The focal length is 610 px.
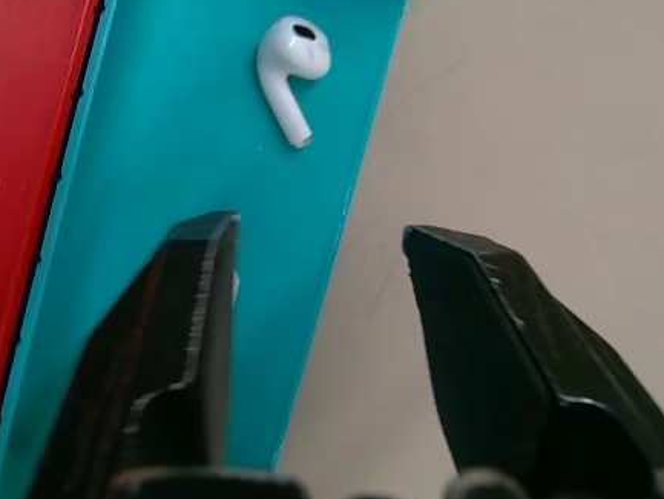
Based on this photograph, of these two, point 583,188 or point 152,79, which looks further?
point 583,188

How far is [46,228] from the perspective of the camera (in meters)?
0.133

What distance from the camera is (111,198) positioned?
0.149 meters

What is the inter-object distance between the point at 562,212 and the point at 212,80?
12.6cm

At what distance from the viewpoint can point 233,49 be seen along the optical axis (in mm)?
156

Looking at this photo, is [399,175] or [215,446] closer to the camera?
[215,446]

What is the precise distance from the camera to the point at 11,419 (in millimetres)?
135

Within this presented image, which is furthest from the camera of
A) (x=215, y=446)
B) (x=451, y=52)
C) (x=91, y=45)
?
(x=451, y=52)

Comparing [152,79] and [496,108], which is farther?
[496,108]

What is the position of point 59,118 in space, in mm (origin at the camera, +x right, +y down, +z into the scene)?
(-63, -30, 133)

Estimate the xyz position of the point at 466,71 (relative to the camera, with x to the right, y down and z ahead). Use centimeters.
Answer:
(4.1, -5.5, 18.5)

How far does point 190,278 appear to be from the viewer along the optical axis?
0.074m

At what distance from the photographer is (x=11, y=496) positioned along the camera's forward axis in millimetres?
146

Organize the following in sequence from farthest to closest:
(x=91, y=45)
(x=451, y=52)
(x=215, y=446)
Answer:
(x=451, y=52)
(x=91, y=45)
(x=215, y=446)

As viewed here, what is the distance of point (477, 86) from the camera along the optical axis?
0.615 feet

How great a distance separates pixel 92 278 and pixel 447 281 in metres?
0.098

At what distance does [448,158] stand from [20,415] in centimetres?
13.8

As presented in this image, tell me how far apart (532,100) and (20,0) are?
0.153m

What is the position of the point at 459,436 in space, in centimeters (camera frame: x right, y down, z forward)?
(1.7, 2.5, 8.4)

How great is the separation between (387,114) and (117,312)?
124 millimetres

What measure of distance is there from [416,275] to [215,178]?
0.075 m

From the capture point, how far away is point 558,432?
0.220 feet

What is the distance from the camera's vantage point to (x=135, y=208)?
0.152 metres
